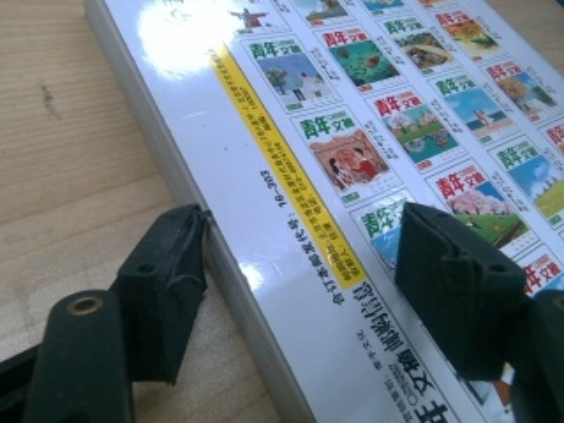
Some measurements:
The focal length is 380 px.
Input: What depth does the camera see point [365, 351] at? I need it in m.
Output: 0.08 m
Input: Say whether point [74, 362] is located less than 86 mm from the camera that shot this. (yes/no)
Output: yes
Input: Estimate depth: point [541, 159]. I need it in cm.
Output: 14 cm
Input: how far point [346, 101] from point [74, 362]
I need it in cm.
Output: 10 cm
